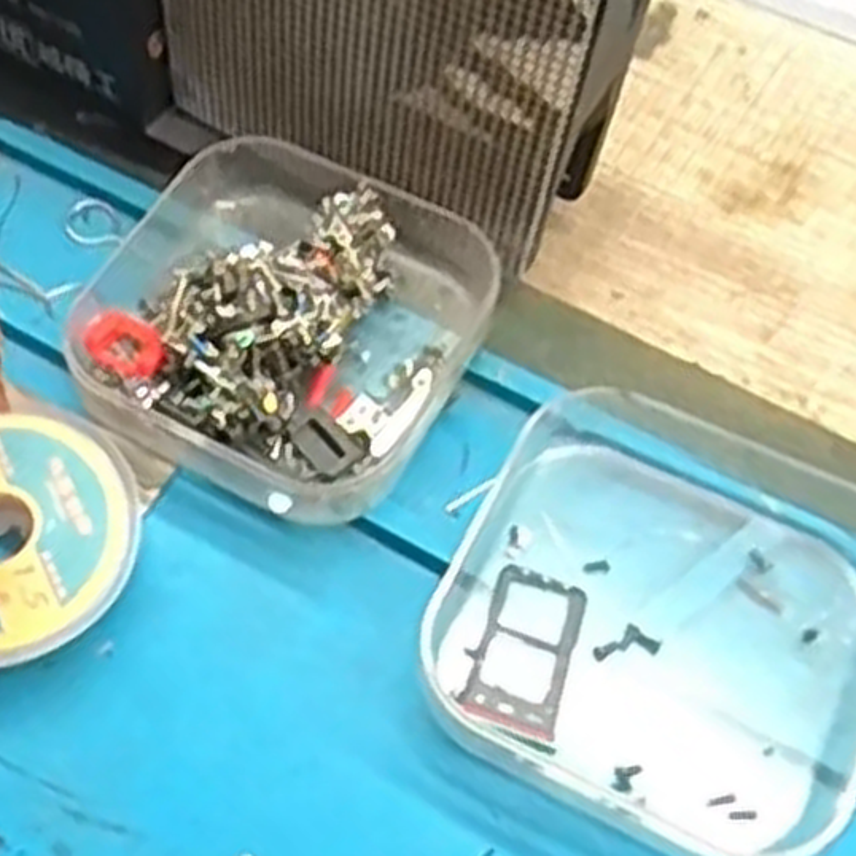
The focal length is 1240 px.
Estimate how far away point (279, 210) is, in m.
0.21
